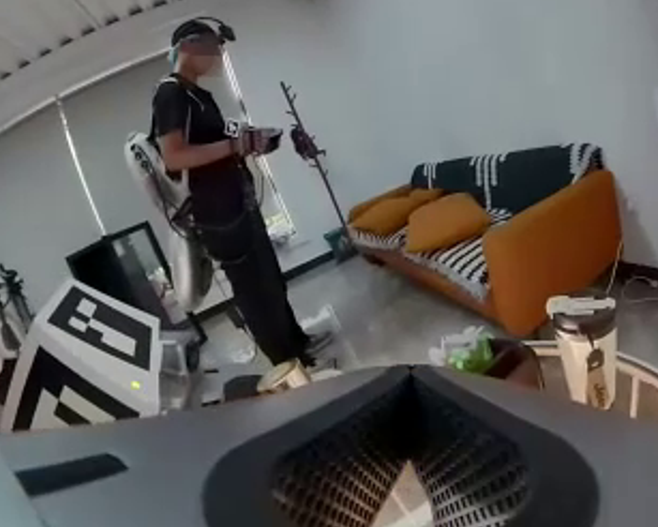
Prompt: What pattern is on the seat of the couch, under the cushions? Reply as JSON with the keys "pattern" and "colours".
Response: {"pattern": "stripes", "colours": ["black", "white"]}

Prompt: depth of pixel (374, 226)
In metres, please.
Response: Around 2.07 m.

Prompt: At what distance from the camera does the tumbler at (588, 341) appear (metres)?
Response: Around 0.30 m.

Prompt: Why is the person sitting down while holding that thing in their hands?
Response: The person isn't sitting down; they are standing.

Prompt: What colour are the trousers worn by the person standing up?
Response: Black

